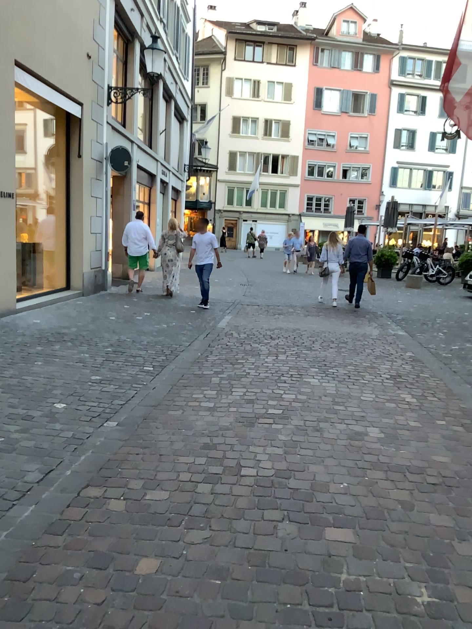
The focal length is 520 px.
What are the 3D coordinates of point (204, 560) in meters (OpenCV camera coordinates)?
(-0.13, 1.03, 2.13)

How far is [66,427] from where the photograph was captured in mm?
3539

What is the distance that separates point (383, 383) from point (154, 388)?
210cm

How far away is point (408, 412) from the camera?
4105mm

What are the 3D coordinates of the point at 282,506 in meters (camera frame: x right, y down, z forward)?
(0.23, 0.97, 2.57)

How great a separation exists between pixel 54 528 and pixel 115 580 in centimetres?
50

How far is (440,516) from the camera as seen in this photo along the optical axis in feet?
8.33

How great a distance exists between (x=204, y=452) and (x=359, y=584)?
4.53ft

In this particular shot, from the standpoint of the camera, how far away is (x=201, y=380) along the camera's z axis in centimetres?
473

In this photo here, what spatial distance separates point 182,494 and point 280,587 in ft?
2.72

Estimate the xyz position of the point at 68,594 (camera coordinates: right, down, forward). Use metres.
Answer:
(-0.60, 1.04, 1.90)

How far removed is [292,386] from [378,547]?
2.43 meters

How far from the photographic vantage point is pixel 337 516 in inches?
98.4

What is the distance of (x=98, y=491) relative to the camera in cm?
269

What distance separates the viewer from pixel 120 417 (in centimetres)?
380

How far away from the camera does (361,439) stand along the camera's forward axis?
3.49 meters

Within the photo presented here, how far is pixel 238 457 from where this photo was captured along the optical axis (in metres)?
3.14
